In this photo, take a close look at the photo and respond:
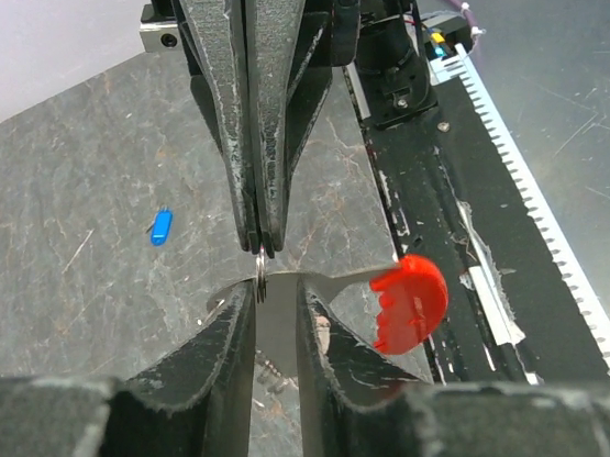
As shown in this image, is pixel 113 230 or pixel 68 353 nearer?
pixel 68 353

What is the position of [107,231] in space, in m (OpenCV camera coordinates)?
(-0.257, 0.004, 0.601)

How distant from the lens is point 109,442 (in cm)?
3.1

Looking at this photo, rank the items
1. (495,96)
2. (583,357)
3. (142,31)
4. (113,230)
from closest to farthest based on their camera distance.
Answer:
(142,31), (583,357), (495,96), (113,230)

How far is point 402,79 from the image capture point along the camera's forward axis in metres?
0.53

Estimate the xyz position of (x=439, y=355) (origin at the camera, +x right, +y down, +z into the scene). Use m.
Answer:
(0.107, 0.102, 0.387)

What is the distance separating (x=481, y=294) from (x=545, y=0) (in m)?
0.35

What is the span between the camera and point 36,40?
78.6cm

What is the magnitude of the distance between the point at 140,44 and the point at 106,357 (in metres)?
0.57

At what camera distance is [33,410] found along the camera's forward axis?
0.03 m

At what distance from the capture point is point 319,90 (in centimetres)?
16.5

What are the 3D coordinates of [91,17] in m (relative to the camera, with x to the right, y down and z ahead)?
(-0.355, -0.352, 0.771)

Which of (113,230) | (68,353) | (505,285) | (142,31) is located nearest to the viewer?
(142,31)

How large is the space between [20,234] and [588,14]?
75.8 cm

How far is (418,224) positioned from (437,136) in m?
0.10

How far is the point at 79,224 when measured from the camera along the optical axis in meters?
0.63

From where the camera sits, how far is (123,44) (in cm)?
82.0

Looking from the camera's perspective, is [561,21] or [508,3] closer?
[561,21]

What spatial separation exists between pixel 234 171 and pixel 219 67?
2.7cm

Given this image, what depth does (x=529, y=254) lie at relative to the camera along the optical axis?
39.9cm

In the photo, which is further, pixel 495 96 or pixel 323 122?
pixel 323 122

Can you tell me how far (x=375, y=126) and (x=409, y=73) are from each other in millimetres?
72

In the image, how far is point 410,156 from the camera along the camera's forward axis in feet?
1.62
